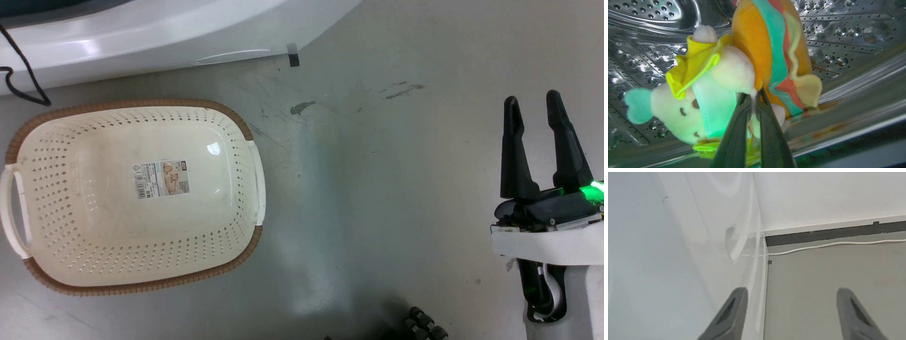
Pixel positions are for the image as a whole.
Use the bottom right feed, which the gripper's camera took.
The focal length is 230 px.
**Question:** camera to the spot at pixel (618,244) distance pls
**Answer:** 23.1 centimeters, roughly.

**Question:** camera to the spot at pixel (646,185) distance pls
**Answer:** 19.4 centimeters, roughly.

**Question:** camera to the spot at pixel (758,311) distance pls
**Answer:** 52.6 centimeters, roughly.

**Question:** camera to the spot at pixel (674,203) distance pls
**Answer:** 21.0 centimeters, roughly.

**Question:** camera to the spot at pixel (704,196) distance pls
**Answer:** 28.3 centimeters, roughly.

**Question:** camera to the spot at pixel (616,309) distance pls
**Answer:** 29.2 centimeters, roughly.

